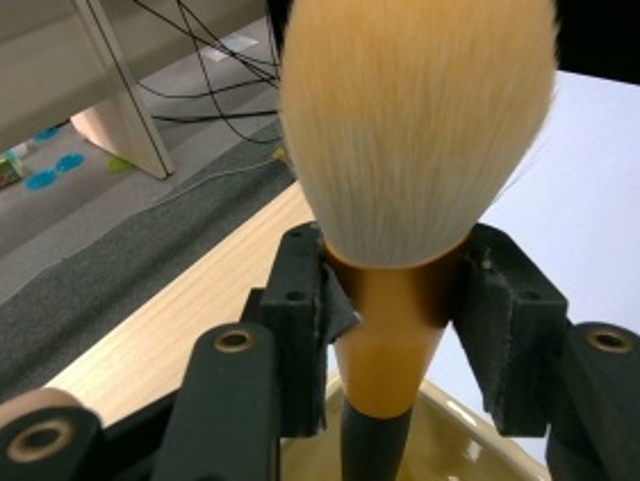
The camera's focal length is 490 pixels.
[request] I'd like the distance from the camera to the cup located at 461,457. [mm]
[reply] Roughly 153 mm from the viewpoint.
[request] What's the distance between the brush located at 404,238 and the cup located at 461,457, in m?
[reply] Around 0.104 m, point to point.
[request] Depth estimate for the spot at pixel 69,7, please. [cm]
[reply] 121.1 cm from the camera.
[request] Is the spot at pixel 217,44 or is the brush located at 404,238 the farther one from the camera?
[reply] The spot at pixel 217,44 sits farther back.
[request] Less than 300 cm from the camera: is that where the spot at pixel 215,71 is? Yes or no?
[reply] Yes
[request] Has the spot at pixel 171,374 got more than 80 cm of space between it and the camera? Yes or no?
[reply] No
